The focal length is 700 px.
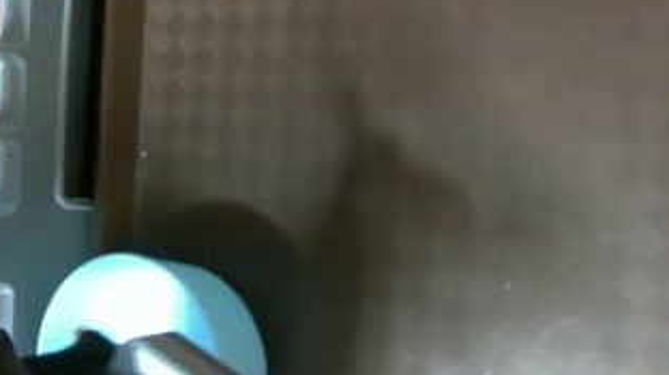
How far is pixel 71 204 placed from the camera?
0.364 meters

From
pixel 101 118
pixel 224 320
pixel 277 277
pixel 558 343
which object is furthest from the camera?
pixel 101 118

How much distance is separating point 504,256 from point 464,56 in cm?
8.7

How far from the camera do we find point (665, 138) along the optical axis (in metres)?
0.265

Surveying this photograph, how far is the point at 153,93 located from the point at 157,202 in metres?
0.058

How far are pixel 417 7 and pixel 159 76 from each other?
145 millimetres

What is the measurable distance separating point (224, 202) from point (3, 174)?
10.5 centimetres

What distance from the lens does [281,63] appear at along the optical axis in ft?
1.099

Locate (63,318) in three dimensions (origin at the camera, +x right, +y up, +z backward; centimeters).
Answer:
(-13.0, -6.2, -34.3)

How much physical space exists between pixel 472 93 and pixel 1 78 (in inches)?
8.62

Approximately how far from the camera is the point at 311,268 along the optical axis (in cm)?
33.4

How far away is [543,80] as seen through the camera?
283 millimetres

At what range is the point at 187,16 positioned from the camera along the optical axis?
357mm

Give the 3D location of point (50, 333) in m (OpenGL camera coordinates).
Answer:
(-0.138, -0.070, -0.346)

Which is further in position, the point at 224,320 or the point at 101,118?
the point at 101,118

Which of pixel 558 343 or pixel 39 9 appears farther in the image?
pixel 39 9

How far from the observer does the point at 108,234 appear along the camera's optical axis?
37.7 centimetres

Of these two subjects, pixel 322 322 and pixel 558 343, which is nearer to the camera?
pixel 558 343

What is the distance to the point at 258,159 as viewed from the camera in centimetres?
34.4

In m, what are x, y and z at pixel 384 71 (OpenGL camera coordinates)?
(0.023, 0.053, -0.313)

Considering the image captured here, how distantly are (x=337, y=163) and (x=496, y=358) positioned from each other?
11.0 centimetres

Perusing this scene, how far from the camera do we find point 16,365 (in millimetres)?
100

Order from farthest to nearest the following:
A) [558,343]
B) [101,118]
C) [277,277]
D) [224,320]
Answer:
[101,118] → [277,277] → [224,320] → [558,343]
